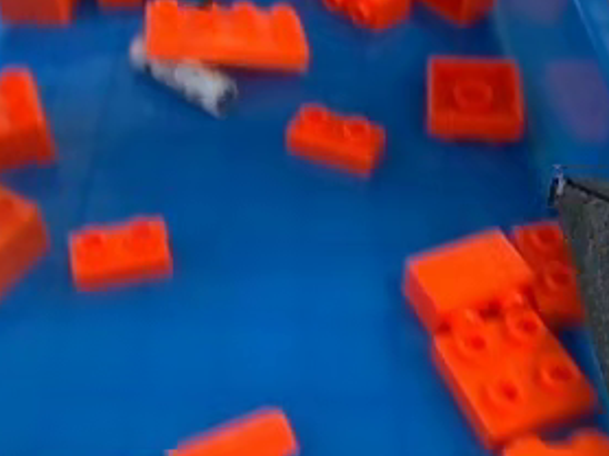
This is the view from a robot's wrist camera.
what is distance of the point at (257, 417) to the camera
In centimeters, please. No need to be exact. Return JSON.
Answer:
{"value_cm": 22}
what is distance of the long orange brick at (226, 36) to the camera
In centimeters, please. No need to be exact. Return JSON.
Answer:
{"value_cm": 31}
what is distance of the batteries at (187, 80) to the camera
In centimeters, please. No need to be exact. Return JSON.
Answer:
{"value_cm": 30}
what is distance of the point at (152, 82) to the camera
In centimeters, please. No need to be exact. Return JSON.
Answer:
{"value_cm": 32}
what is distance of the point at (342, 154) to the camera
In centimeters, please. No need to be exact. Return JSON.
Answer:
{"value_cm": 28}
